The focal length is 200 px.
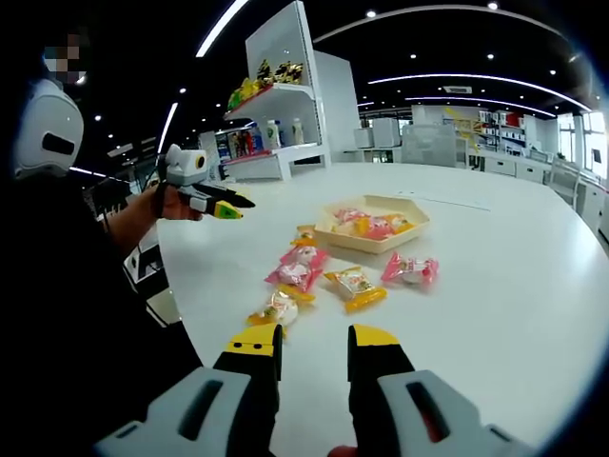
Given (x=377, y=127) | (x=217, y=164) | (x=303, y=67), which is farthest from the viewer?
(x=217, y=164)

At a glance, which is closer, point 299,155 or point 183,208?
point 183,208

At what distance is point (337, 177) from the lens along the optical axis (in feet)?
2.843

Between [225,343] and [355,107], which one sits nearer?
[225,343]

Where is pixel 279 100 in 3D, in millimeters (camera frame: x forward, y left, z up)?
(1071, 215, 814)

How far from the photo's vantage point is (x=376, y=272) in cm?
25.3

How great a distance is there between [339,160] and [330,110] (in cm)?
80.4

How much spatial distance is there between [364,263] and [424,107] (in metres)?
7.359

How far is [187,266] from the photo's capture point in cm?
34.3

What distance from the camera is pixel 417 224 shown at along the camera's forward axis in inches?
12.87

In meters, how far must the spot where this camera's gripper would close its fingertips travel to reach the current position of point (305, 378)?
0.075

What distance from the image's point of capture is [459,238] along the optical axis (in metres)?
0.283

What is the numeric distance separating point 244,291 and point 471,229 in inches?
16.13

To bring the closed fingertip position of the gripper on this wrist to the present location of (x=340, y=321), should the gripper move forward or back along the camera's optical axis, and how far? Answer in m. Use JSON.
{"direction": "forward", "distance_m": 0.065}

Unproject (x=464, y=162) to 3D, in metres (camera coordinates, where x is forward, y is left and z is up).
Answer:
(1.631, -1.644, 0.723)

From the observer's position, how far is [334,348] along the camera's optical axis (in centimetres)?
16.2

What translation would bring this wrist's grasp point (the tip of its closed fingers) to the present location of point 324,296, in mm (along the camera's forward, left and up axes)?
(103, -2, -26)

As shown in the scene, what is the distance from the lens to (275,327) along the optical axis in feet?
0.301

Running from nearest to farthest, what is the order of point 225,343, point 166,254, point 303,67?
point 225,343 → point 166,254 → point 303,67

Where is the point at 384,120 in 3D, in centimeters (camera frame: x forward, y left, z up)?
(219.6, -92.2, 139.7)

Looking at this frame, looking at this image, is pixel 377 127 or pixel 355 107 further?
pixel 355 107

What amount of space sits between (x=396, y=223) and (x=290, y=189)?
0.533 m

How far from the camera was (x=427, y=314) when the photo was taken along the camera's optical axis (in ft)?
0.564

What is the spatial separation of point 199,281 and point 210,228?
0.909 ft

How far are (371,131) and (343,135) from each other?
613 mm

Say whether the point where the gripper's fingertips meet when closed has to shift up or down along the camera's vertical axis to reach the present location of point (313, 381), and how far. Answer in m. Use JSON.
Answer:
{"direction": "down", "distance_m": 0.073}

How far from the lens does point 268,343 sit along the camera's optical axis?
2.92 inches
